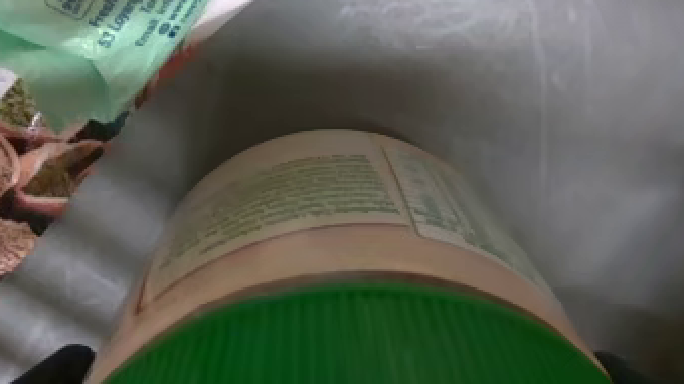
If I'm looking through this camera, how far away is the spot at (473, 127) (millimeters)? Approximately 123 mm.
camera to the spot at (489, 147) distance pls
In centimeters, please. Approximately 12.4 cm.
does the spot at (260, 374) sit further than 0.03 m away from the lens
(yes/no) Yes.
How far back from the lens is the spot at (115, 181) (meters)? Estimated at 0.123 m.
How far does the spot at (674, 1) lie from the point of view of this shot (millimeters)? The camera is 116 mm from the spot at (674, 1).
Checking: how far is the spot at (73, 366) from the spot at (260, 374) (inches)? approx 1.5 in
